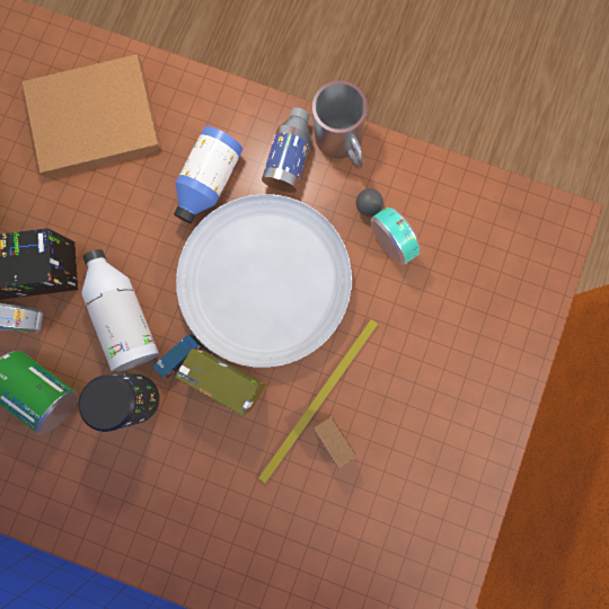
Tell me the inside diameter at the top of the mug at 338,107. about 70 millimeters
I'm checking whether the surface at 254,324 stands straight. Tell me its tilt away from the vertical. about 90°
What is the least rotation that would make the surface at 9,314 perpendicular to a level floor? about 58°
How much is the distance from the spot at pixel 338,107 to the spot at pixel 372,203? about 169 millimeters
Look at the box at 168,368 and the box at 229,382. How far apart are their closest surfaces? about 6 millimeters
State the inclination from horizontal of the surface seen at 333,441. about 0°
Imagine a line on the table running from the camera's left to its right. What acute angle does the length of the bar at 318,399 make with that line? about 54°
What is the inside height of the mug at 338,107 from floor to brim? about 88 millimeters
